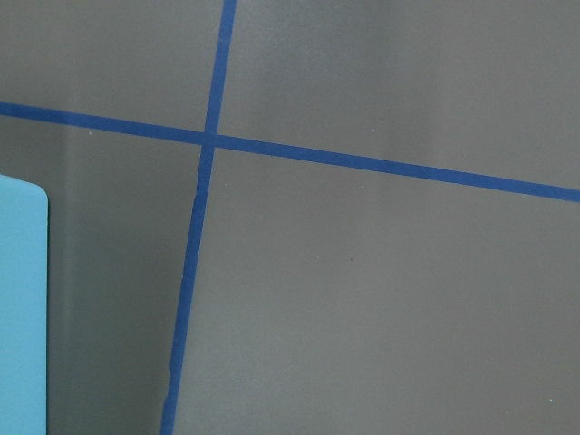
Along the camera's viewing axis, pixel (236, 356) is 333 millimeters out.
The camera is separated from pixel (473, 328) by 344 millimeters.
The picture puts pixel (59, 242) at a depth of 321 millimeters.
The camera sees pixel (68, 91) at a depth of 320 millimeters.
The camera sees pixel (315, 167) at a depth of 333 millimeters.
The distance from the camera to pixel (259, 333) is 333 millimeters.
